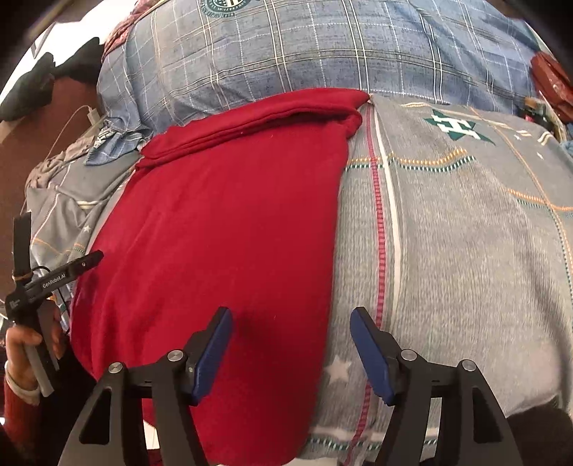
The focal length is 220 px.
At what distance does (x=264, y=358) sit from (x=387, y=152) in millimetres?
194

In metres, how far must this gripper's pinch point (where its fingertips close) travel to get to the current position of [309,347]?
0.03

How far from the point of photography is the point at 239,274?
0.14 m

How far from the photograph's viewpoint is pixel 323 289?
128 mm

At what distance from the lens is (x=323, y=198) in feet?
0.52

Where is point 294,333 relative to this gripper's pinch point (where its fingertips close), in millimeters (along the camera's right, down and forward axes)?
(2, 8, -12)

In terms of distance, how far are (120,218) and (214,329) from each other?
27.4cm

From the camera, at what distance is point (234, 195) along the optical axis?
0.19 metres

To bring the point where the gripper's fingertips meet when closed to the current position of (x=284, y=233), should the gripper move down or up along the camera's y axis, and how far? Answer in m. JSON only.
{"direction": "up", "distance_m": 0.050}

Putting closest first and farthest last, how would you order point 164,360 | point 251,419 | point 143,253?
point 164,360
point 251,419
point 143,253

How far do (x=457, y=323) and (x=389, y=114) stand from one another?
0.766 feet

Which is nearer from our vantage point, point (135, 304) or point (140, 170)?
point (135, 304)

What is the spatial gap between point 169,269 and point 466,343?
0.710 ft

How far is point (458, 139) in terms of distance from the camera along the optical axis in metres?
0.17

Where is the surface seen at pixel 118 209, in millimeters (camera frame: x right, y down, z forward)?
(-266, -69, 268)

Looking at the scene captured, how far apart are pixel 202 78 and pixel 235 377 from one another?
55.2 centimetres

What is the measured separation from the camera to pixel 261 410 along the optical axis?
0.323 feet

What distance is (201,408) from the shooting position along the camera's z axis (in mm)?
103

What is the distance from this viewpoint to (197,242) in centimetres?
16.8

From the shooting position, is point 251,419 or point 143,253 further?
point 143,253

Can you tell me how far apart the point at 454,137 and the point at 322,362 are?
268 mm

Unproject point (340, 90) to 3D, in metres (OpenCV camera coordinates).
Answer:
(0.075, -0.231, 0.245)

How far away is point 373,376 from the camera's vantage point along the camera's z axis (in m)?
0.07

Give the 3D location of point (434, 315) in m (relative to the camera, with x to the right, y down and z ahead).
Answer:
(0.086, 0.037, 0.105)

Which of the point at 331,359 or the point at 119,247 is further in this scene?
the point at 119,247

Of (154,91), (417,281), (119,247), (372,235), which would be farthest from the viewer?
(154,91)

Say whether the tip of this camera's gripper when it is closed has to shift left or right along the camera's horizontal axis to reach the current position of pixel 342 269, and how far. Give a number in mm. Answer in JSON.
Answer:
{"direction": "right", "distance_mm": 34}
